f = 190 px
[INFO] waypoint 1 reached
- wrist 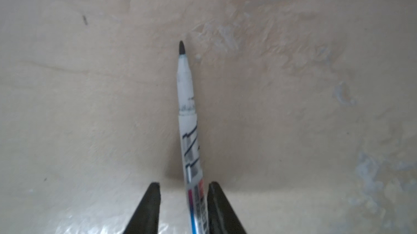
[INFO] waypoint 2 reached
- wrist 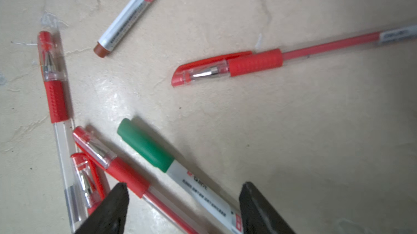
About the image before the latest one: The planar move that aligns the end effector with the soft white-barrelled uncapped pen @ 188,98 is 0.1 cm to the right and 3.9 cm up.
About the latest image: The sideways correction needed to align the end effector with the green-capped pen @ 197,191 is 0.8 cm to the right.
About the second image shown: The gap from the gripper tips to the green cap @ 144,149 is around 4.1 cm.
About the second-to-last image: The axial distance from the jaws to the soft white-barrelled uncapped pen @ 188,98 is 2.6 cm.
